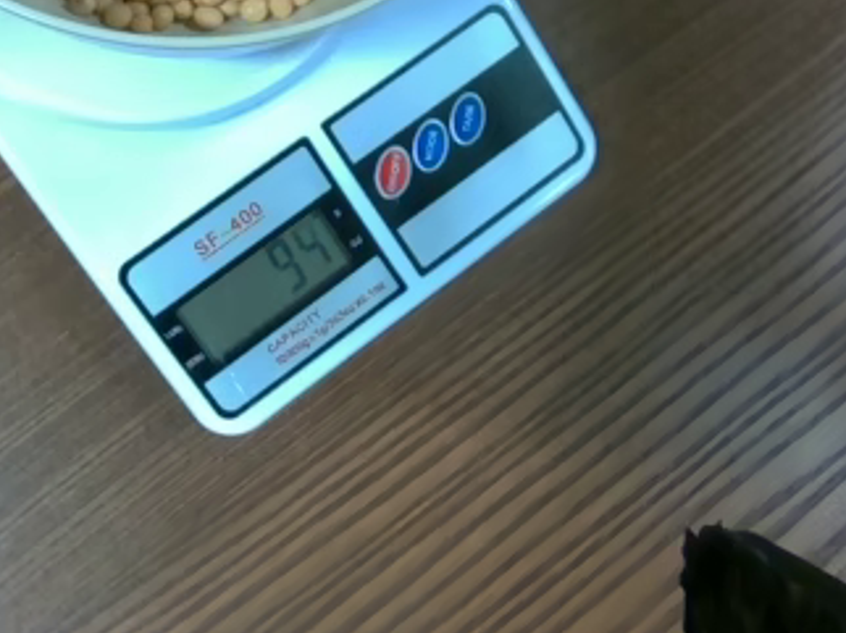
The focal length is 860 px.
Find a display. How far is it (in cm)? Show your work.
Location: (300, 258)
Edges: (194, 340), (334, 234)
Size in the image = sqrt((334 - 194)^2 + (340 - 234)^2) = 176 px
Physical size ≈ 5.2 cm
Depth = focal length * physical size / size in the image = 860 * 5.2 / 176 = 25.4 cm
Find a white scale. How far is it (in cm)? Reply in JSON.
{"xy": [277, 185], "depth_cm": 24.8}
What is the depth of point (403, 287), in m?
0.260
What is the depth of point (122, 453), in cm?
26.1
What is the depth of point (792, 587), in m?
0.081
